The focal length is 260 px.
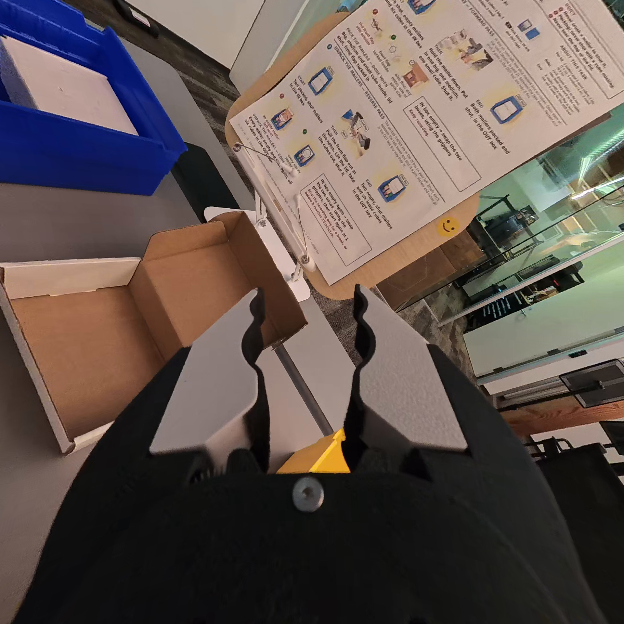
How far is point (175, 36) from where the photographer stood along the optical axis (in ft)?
8.03

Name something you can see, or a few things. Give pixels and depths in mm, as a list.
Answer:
- blue bin (84, 152): 287 mm
- shut white mailer (67, 87): 324 mm
- metal rod (304, 388): 432 mm
- instruction sheet (405, 135): 327 mm

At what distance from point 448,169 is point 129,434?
0.39 meters

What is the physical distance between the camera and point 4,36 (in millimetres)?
296

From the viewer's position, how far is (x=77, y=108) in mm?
320

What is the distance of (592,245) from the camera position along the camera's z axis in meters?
3.73

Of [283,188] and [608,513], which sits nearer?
[283,188]

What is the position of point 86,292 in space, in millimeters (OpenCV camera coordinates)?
(-243, -20, 282)

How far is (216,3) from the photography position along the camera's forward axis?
7.626 ft

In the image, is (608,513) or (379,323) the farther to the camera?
(608,513)

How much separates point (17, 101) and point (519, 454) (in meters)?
0.55

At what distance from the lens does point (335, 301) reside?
2076 millimetres

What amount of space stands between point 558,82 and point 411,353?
1.393ft

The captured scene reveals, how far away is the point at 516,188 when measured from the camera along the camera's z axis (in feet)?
15.73

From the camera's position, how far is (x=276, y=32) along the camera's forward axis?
2501 millimetres

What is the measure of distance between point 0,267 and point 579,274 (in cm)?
580.5

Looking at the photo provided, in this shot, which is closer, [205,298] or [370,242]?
[205,298]

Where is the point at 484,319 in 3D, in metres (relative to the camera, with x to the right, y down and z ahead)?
(3.070, 0.130, 4.671)
